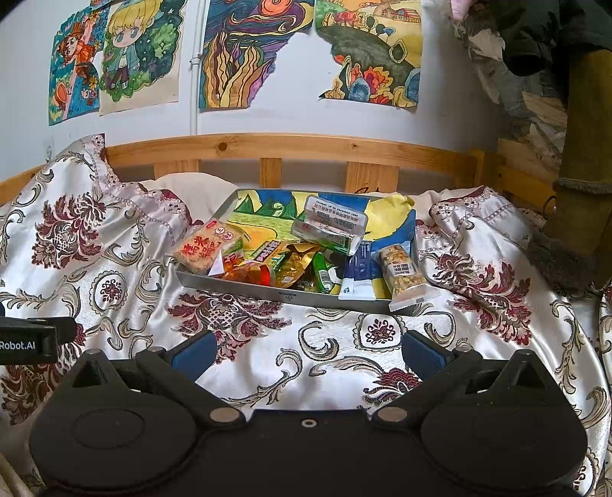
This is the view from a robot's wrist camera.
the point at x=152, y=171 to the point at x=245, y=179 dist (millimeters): 240
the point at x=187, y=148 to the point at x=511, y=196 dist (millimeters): 752
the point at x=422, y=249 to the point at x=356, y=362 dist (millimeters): 262
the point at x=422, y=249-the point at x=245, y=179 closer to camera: point at x=422, y=249
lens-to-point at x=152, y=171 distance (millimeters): 592
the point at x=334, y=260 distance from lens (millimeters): 451
